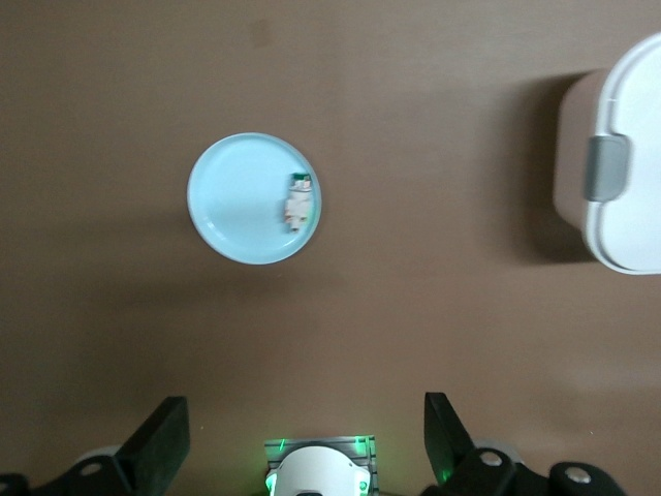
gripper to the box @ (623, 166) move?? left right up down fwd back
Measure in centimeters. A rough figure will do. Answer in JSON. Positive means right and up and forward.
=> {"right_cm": 30, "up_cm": 13, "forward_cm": 24}
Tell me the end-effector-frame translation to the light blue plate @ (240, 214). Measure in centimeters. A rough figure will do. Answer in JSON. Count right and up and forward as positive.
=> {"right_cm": -13, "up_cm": 8, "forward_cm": 42}
